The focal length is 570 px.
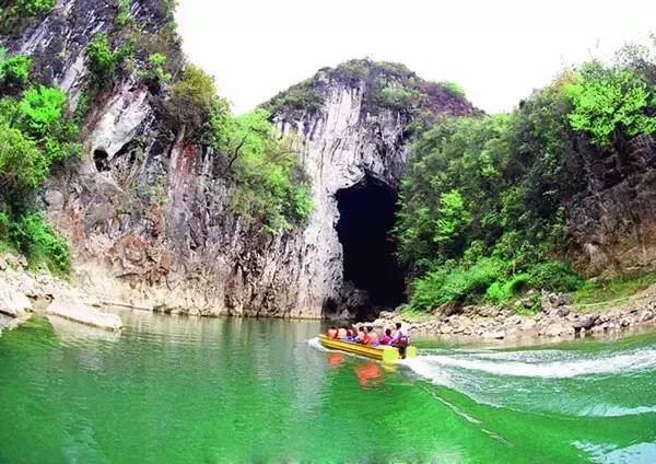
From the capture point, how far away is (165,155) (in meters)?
33.0

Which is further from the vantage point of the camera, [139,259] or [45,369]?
[139,259]

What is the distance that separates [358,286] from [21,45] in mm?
39314

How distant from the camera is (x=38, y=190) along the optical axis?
2592 cm

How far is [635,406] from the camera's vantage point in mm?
9555

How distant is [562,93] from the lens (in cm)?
2747

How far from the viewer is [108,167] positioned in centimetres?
2991

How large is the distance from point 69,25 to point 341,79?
27490 millimetres

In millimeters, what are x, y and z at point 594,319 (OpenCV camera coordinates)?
(9316, 3042, 19828)

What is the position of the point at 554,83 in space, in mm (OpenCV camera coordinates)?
(12074, -7884, 30156)

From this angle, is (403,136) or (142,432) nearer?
(142,432)

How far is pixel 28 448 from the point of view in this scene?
21.3ft

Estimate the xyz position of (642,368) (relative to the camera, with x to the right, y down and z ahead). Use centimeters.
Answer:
(664, 287, 1196)

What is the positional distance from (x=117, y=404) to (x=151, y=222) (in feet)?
76.6

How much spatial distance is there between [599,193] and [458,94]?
34.5 metres

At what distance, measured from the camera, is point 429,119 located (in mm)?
50406

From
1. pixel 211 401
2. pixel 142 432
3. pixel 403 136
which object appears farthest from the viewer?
pixel 403 136

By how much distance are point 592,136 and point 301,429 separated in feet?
72.0

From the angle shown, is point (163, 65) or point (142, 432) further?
point (163, 65)

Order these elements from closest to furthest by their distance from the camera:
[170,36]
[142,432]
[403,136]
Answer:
[142,432]
[170,36]
[403,136]

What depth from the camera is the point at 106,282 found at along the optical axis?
28.1 metres

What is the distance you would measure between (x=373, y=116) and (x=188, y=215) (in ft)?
77.8

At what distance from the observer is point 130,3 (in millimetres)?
31953
